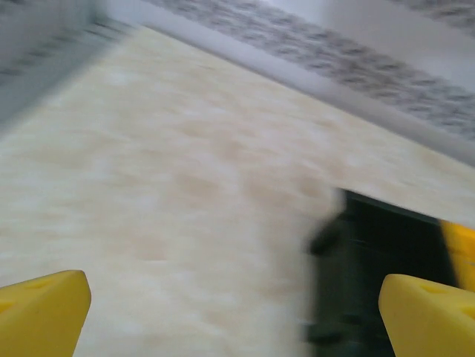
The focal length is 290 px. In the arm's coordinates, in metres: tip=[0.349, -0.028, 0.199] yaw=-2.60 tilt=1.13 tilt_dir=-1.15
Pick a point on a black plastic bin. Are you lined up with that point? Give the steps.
Black plastic bin: at (375, 239)
Where the gripper would land if it went straight down: below the picture
Error right in the picture ≈ 0.209 m
Error up in the picture ≈ 0.122 m
Picture right, in the arm's axes = (cos(yaw), sin(yaw)) = (cos(-2.60), sin(-2.60)) = (-0.857, -0.516)
Picture up, in the arm's axes = (-sin(yaw), cos(yaw)) = (0.516, -0.857)
Move = error right · picture right + error up · picture up = 0.209 · (-0.857, -0.516) + 0.122 · (0.516, -0.857) = (-0.116, -0.212) m
Target = tip + move = (0.349, -0.028) + (-0.116, -0.212) = (0.233, -0.240) m
Distance to move = √((-0.116)² + (-0.212)²) = 0.242 m
Lined up (within 0.02 m)? 0.242 ≥ 0.02, so no
